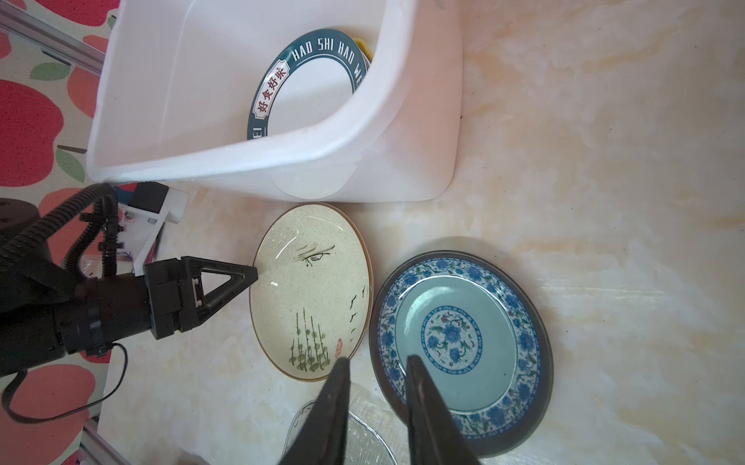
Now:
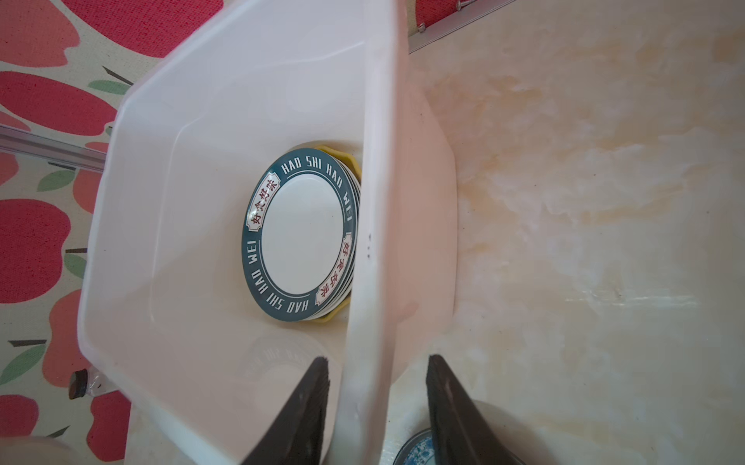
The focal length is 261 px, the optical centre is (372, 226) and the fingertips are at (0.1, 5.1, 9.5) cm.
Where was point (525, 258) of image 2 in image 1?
[529, 110]
